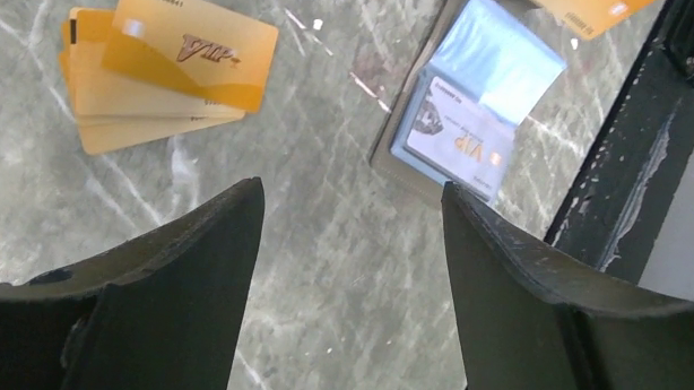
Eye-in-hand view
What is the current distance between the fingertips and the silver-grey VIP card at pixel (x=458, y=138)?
8.2 in
